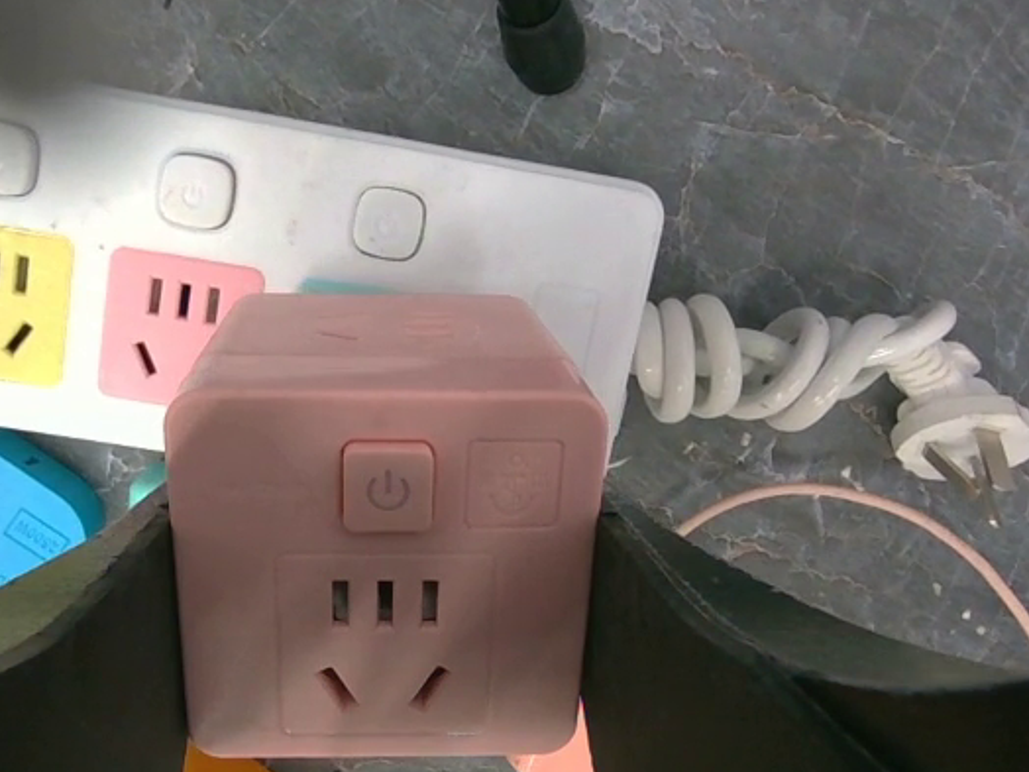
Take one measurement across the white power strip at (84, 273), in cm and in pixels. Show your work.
Actual size: about 7.6 cm
Opposite edges: (56, 432), (118, 92)
Size in pixels = sqrt((118 - 56)^2 + (432 - 92)^2) = 346 px
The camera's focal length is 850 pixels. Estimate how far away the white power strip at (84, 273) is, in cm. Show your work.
Distance = focal length * actual size / size in pixels = 850 * 7.6 / 346 = 18.7 cm
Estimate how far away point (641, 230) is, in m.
0.186
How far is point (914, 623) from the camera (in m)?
0.246
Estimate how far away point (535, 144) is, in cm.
21.2
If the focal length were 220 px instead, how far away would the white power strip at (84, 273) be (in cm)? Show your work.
Distance = focal length * actual size / size in pixels = 220 * 7.6 / 346 = 4.8 cm
